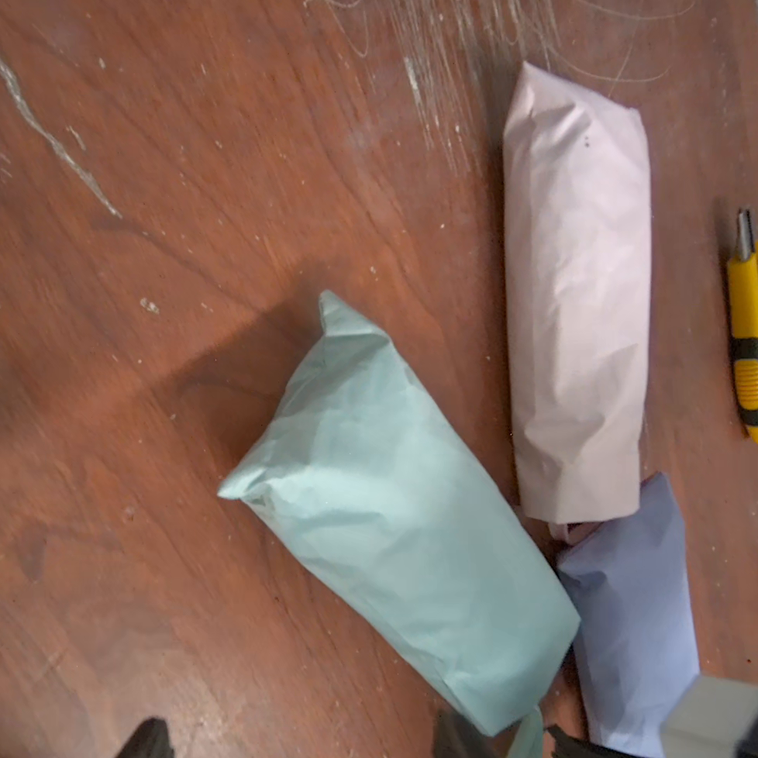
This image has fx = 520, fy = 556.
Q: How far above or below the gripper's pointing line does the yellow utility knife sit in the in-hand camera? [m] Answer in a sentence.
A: The gripper's vertical error to the yellow utility knife, expressed in its own frame, is 0.002 m up.
